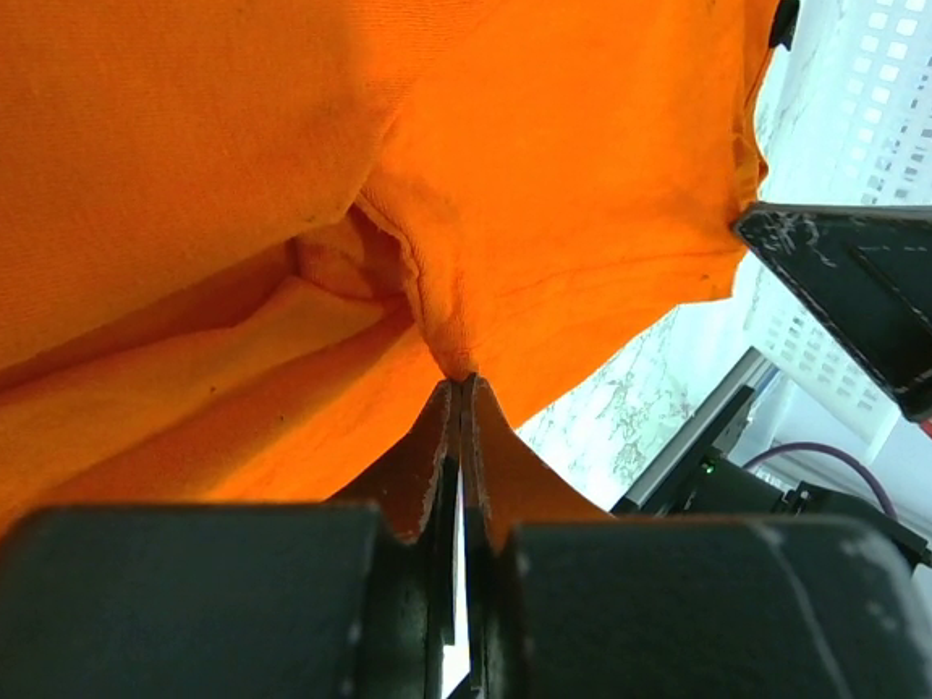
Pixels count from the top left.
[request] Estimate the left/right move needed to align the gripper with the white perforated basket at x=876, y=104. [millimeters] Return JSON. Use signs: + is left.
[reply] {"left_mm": -210}
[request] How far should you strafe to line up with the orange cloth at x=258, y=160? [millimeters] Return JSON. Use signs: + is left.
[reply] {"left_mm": 31}
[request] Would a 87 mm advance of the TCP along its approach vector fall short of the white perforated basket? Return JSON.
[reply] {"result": true}
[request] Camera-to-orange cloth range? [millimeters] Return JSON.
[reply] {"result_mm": 100}
